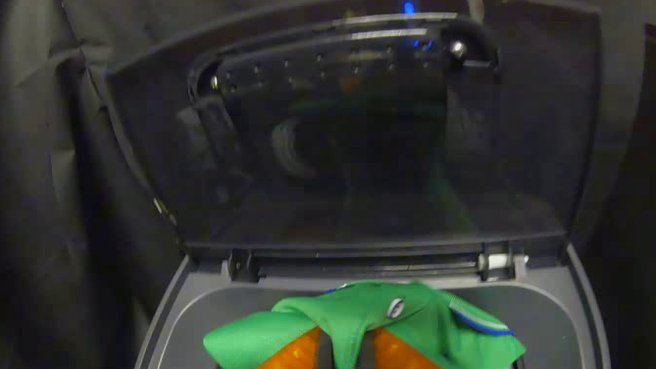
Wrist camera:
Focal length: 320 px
Q1. depth from camera for the point at (132, 181)
I need it in cm. Roughly is fine. Spell it out.
A1. Seventy-three centimetres.

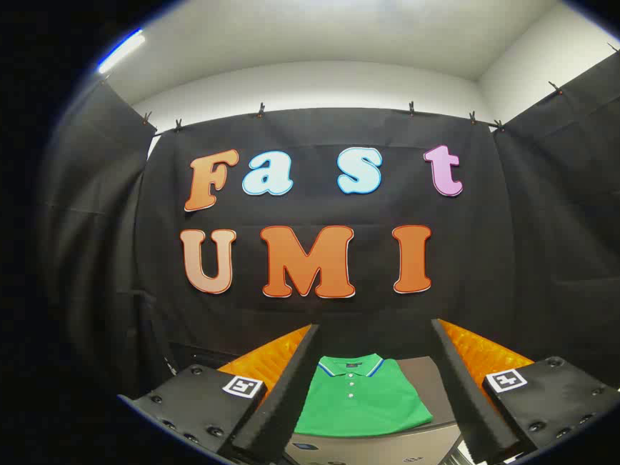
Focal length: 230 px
Q2. depth from camera for the point at (455, 138)
I need it in cm. Roughly is fine. Spell it out.
A2. One hundred four centimetres.

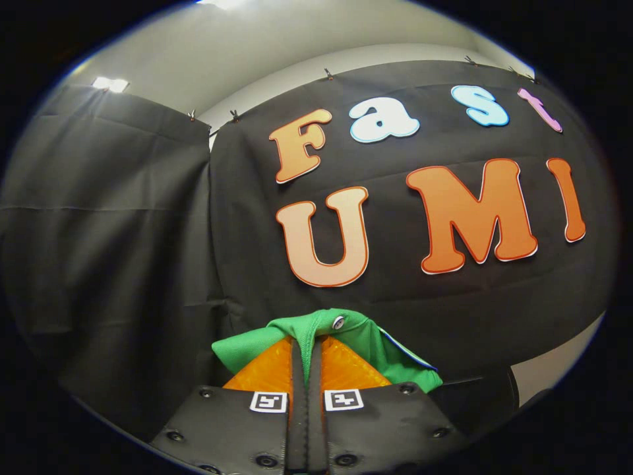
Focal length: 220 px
Q3. depth from camera for the point at (403, 196)
I need it in cm. Roughly is fine. Spell it out.
A3. Fifty-nine centimetres.

